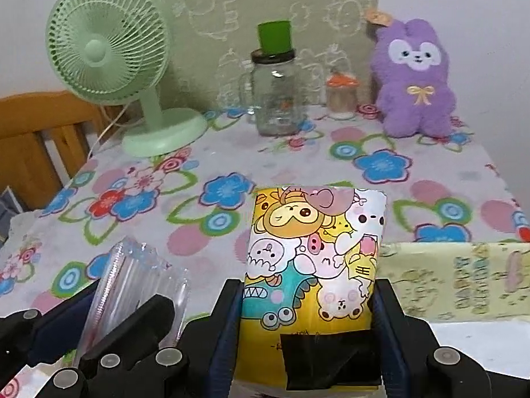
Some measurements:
The true width of the cartoon tissue pack @ (314, 241) is 41 mm.
In camera coordinates, the cartoon tissue pack @ (314, 241) has a depth of 120 mm.
